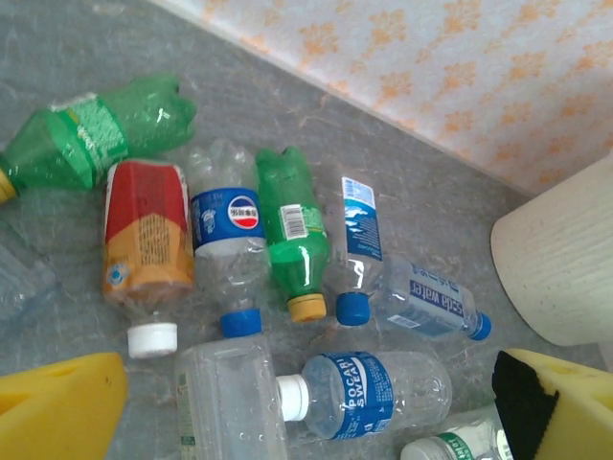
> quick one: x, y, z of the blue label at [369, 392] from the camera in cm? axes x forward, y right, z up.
[27.4, 4.9, -11.8]
